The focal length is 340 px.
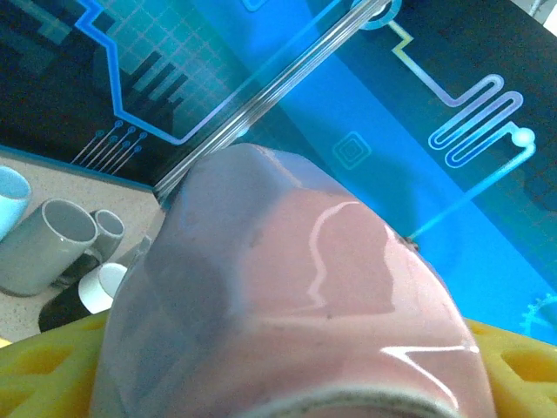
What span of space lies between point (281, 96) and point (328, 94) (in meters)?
0.126

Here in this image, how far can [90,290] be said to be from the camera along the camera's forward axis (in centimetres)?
41.9

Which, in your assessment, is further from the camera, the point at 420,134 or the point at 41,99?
the point at 420,134

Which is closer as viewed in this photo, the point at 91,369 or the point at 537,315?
the point at 91,369

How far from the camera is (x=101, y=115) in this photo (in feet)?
2.198

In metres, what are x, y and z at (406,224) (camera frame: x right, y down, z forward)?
(0.286, 0.035, 0.754)

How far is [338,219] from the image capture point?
0.073 meters

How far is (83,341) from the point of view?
0.231 feet

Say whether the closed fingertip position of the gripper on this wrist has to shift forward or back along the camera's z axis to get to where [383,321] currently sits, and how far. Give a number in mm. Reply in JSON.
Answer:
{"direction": "back", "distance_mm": 36}

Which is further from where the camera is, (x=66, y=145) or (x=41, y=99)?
(x=66, y=145)

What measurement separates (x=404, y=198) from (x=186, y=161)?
0.574 m

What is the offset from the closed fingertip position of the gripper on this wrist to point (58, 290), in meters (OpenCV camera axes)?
(-0.319, 0.084, 0.392)

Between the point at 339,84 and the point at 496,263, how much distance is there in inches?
21.08

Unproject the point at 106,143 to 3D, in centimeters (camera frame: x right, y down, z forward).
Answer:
(-37.5, -14.2, 73.4)

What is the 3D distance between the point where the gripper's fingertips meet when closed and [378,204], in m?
0.726

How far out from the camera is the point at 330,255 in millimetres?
64

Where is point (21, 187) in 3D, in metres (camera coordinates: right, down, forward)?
(-0.318, -0.026, 0.414)

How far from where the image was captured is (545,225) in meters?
0.662

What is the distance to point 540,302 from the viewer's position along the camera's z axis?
655mm

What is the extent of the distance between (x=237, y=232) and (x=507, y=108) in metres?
0.833

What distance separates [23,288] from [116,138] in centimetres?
40.6

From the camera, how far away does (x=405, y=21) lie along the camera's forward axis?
80.0 centimetres

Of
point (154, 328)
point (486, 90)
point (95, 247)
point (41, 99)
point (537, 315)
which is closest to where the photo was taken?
point (154, 328)

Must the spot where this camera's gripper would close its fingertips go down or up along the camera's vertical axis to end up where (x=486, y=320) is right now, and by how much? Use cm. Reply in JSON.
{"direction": "down", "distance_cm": 19.5}

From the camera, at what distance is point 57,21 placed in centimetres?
49.5

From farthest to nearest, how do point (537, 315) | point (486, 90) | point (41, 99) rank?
1. point (486, 90)
2. point (537, 315)
3. point (41, 99)

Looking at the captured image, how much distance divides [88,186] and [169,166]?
0.847 feet
